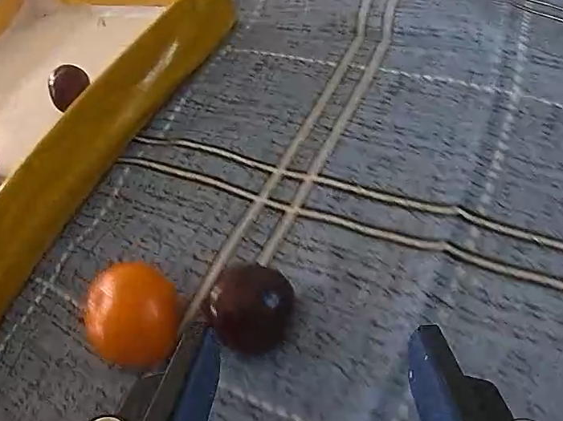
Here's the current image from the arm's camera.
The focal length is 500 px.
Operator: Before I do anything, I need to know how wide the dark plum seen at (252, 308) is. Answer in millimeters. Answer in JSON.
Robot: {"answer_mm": 27}
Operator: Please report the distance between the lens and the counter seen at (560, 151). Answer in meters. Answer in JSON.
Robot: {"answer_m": 0.182}
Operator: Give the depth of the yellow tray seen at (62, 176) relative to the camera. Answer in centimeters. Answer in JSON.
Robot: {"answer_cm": 19.9}
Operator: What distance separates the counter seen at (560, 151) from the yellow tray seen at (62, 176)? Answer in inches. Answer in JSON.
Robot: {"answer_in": 8.3}
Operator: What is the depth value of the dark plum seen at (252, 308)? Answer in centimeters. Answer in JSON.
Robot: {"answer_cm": 15.1}
